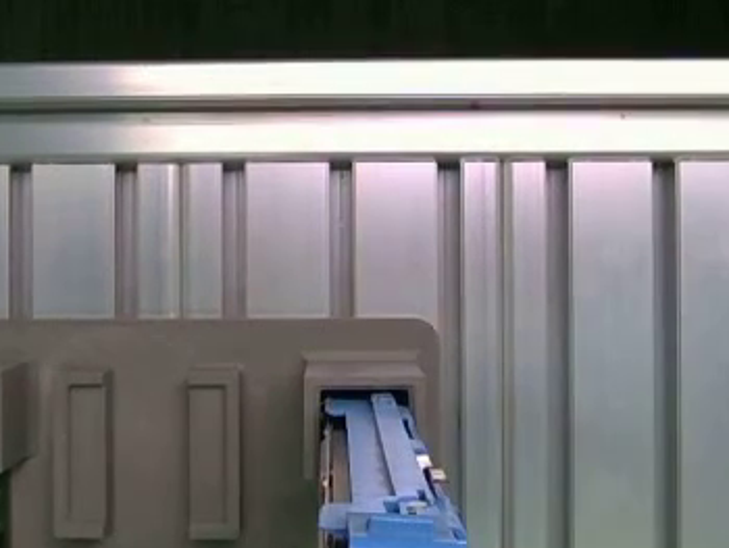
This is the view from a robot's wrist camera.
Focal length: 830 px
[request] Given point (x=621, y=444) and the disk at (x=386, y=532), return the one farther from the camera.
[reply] point (x=621, y=444)
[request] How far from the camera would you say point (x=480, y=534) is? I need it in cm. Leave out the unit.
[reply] 30.8
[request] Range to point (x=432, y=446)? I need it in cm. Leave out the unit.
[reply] 30.3
